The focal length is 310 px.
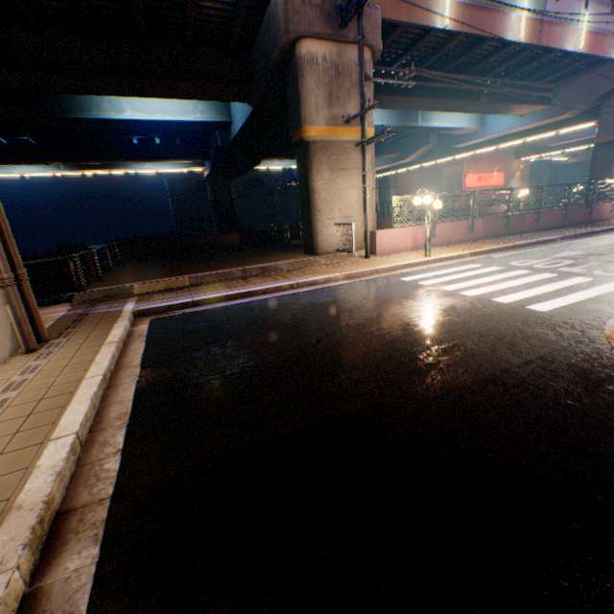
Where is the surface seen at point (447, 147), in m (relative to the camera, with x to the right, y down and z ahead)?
(14.79, -16.81, 32.31)

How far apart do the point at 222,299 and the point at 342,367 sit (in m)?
5.07

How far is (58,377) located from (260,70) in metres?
14.3

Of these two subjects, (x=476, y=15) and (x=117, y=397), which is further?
(x=476, y=15)

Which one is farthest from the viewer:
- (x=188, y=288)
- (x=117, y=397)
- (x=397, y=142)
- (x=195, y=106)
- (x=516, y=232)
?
(x=397, y=142)

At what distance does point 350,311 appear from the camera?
22.1ft

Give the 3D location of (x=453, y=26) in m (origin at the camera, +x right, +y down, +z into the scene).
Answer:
(6.67, -12.79, 13.99)

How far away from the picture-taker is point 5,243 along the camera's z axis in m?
5.31

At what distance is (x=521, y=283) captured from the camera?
25.2ft

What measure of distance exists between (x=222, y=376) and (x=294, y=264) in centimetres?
761

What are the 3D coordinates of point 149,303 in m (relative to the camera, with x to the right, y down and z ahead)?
(-4.20, -0.09, 8.18)

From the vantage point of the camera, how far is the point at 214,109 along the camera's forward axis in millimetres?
18703

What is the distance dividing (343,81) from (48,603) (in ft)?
48.7

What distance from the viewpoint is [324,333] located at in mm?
5637

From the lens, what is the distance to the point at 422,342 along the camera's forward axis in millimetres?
4887

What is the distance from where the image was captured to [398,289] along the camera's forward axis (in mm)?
8188

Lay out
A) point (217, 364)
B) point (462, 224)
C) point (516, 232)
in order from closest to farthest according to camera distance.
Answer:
point (217, 364) → point (462, 224) → point (516, 232)

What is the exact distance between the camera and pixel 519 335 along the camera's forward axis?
485cm

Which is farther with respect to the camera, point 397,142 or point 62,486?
point 397,142

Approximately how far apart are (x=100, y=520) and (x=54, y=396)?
2.22 metres

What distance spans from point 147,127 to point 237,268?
1369 centimetres

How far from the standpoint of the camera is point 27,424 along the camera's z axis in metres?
3.30

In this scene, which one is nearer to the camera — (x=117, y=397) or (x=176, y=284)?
(x=117, y=397)
